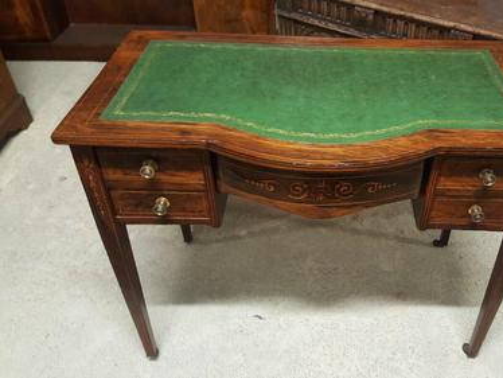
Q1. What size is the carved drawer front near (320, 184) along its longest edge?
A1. Around 0.40 m.

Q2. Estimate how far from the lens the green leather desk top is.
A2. Around 1.38 m.

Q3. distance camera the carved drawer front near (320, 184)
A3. Around 1.26 m.

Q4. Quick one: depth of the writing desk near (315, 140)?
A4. Around 1.22 m.

